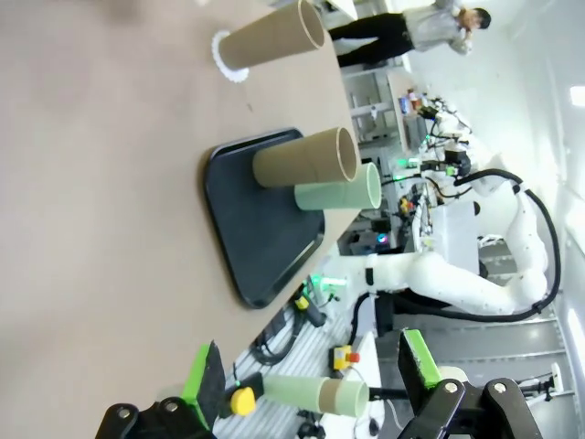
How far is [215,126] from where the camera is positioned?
47.8 cm

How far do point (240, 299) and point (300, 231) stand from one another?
0.744 ft

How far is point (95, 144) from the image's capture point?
306mm

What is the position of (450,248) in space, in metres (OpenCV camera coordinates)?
(1.180, 0.170, 2.292)

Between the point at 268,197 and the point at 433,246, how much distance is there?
6.955 ft

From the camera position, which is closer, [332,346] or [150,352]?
[150,352]

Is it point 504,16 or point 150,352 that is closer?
point 150,352

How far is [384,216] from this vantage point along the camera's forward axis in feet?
8.248

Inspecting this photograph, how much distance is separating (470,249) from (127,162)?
2391 mm

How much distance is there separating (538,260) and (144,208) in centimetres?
102.6

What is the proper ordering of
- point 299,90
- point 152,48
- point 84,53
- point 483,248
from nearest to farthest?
point 84,53 → point 152,48 → point 299,90 → point 483,248

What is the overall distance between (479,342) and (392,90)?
3021mm

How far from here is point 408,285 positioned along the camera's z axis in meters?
0.932

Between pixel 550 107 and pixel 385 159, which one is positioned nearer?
pixel 385 159

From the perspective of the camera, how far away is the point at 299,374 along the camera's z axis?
0.913 m

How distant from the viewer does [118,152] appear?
33.2 cm

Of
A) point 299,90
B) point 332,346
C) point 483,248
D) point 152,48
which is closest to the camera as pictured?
point 152,48

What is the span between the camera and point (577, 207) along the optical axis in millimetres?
2758

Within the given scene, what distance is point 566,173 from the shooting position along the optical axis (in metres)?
2.995

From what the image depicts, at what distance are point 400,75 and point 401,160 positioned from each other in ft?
2.301

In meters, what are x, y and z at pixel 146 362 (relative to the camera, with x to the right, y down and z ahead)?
(-0.168, 0.159, 0.340)

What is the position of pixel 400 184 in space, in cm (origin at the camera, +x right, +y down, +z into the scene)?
(78.6, -29.6, 230.6)

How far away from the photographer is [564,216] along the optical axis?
3153 mm
